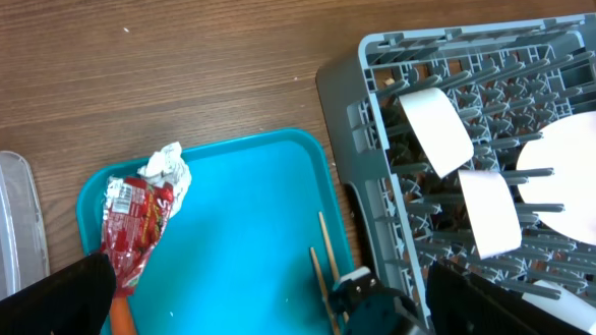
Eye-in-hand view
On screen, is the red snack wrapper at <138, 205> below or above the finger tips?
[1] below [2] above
[2]
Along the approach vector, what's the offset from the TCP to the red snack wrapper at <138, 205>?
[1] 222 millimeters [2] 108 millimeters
[1]
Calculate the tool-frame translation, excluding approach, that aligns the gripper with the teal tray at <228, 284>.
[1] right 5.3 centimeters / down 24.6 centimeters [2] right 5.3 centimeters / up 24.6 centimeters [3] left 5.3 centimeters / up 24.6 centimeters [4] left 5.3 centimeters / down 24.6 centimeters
[4]
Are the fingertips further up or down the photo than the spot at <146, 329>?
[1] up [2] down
[1]
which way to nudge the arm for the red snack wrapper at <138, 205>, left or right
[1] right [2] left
[2]
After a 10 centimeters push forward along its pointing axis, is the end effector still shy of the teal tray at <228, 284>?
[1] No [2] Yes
[2]
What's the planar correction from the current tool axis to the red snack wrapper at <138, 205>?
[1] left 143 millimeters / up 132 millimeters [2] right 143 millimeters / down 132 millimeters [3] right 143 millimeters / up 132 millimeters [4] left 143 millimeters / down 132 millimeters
[4]
